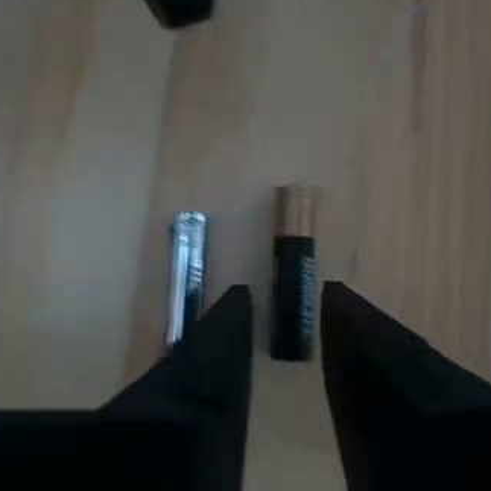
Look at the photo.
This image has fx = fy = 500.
Operator: Distance of the copper-topped black battery from the lens, in mm? Tell me briefly.
Robot: The copper-topped black battery sits 118 mm from the camera.
Operator: What's the biggest dimension of the copper-topped black battery, in mm? Tell me briefly.
Robot: Taking its longest dimension, the copper-topped black battery measures about 43 mm.
